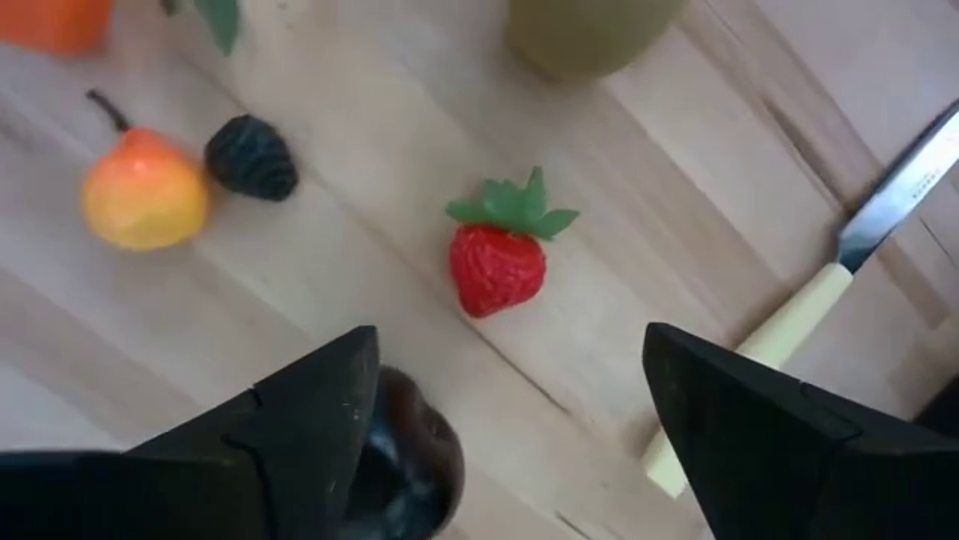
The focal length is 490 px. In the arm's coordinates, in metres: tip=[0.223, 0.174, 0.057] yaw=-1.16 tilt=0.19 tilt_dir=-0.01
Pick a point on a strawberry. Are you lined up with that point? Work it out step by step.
Strawberry: pixel (499, 258)
Going straight down, the gripper lands at: (501, 302)
Gap right in the image ~ -0.001 m
Gap up in the image ~ 0.013 m
Image right, in the arm's axes = (cos(yaw), sin(yaw)) = (cos(-1.16), sin(-1.16)) = (0.399, -0.917)
Image up, in the arm's axes = (-sin(yaw), cos(yaw)) = (0.917, 0.399)
Move = gap right * image right + gap up * image up = -0.001 * (0.399, -0.917) + 0.013 * (0.917, 0.399) = (0.012, 0.006) m
Goal = tip + move = (0.223, 0.174) + (0.012, 0.006) = (0.235, 0.180) m
Distance to move = sqrt(0.012**2 + 0.006**2) = 0.013 m
Lined up (within 0.02 m)? 0.013 < 0.02, so yes
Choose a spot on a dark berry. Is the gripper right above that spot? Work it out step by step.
Dark berry: pixel (250, 156)
Going straight down, the gripper lands at: (501, 302)
Gap right in the image ~ -0.074 m
Gap up in the image ~ 0.044 m
Image right, in the arm's axes = (cos(yaw), sin(yaw)) = (cos(-1.16), sin(-1.16)) = (0.399, -0.917)
Image up, in the arm's axes = (-sin(yaw), cos(yaw)) = (0.917, 0.399)
Move = gap right * image right + gap up * image up = -0.074 * (0.399, -0.917) + 0.044 * (0.917, 0.399) = (0.011, 0.085) m
Goal = tip + move = (0.223, 0.174) + (0.011, 0.085) = (0.234, 0.259) m
Distance to move = sqrt(0.011**2 + 0.085**2) = 0.086 m
Lined up (within 0.02 m)? 0.086 >= 0.02, so no
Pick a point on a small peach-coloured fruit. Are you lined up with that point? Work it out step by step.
Small peach-coloured fruit: pixel (143, 188)
Going straight down, the gripper lands at: (501, 302)
Gap right in the image ~ -0.100 m
Gap up in the image ~ 0.036 m
Image right, in the arm's axes = (cos(yaw), sin(yaw)) = (cos(-1.16), sin(-1.16)) = (0.399, -0.917)
Image up, in the arm's axes = (-sin(yaw), cos(yaw)) = (0.917, 0.399)
Move = gap right * image right + gap up * image up = -0.100 * (0.399, -0.917) + 0.036 * (0.917, 0.399) = (-0.007, 0.106) m
Goal = tip + move = (0.223, 0.174) + (-0.007, 0.106) = (0.216, 0.280) m
Distance to move = sqrt((-0.007)**2 + 0.106**2) = 0.106 m
Lined up (within 0.02 m)? 0.106 >= 0.02, so no
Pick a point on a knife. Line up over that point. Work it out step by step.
Knife: pixel (817, 285)
Going straight down, the gripper lands at: (501, 302)
Gap right in the image ~ 0.125 m
Gap up in the image ~ -0.003 m
Image right, in the arm's axes = (cos(yaw), sin(yaw)) = (cos(-1.16), sin(-1.16)) = (0.399, -0.917)
Image up, in the arm's axes = (-sin(yaw), cos(yaw)) = (0.917, 0.399)
Move = gap right * image right + gap up * image up = 0.125 * (0.399, -0.917) + (-0.003) * (0.917, 0.399) = (0.047, -0.116) m
Goal = tip + move = (0.223, 0.174) + (0.047, -0.116) = (0.270, 0.058) m
Distance to move = sqrt(0.047**2 + (-0.116)**2) = 0.125 m
Lined up before moving (within 0.02 m)? 0.125 >= 0.02, so no
